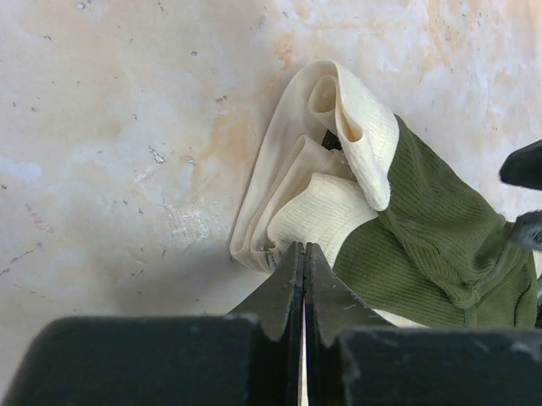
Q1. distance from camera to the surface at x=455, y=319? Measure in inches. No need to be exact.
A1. 7

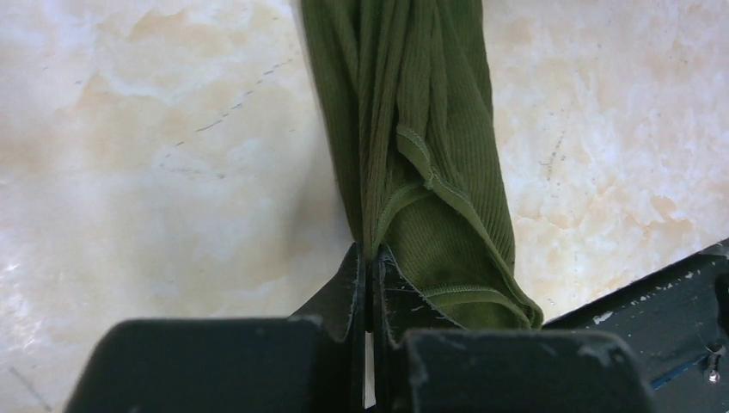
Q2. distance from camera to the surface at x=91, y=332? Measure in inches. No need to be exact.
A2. 5

